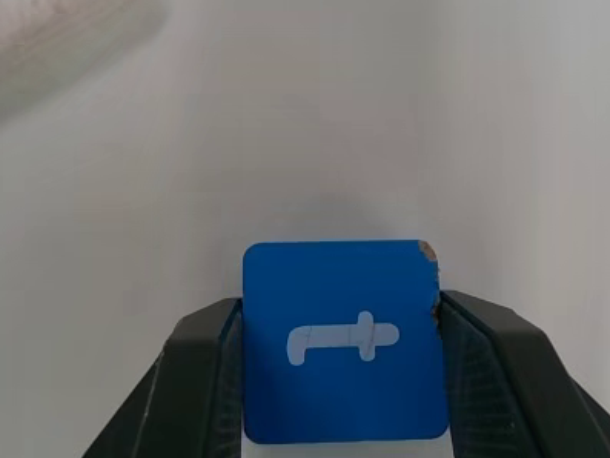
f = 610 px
Q1. Depth of point (437, 341) from the viewer in m? Just the number.
A1. 0.093

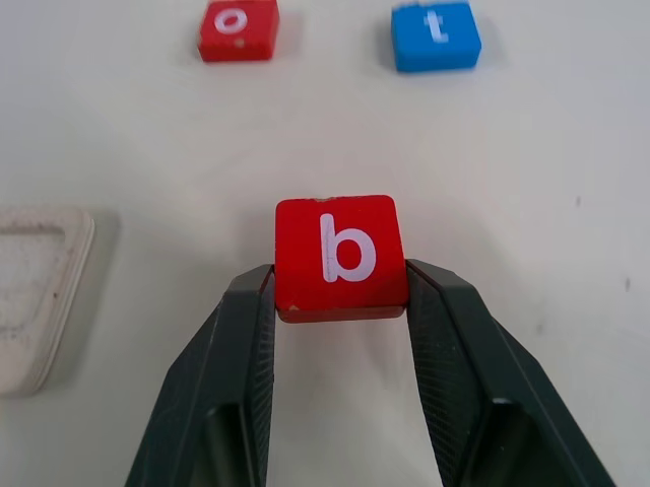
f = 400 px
Q2. Depth of point (237, 167) from the viewer in m? Just the number.
A2. 0.141

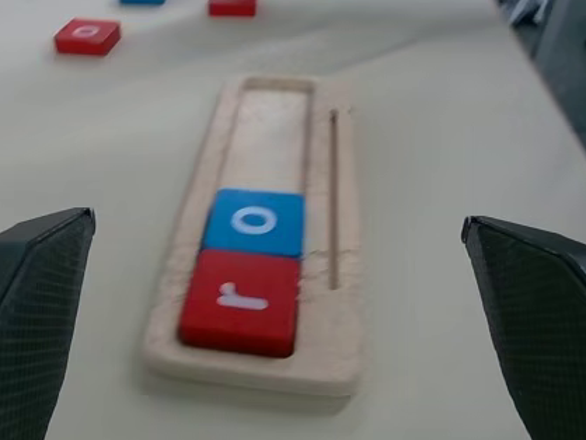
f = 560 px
Q3. Depth of point (283, 55) from the viewer in m? Just the number.
A3. 0.298

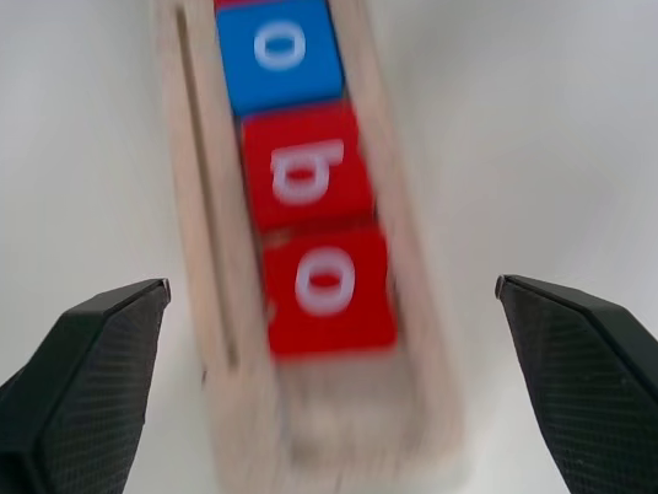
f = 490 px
Q4. Depth of point (281, 482) from the viewer in m? Just the number.
A4. 0.111

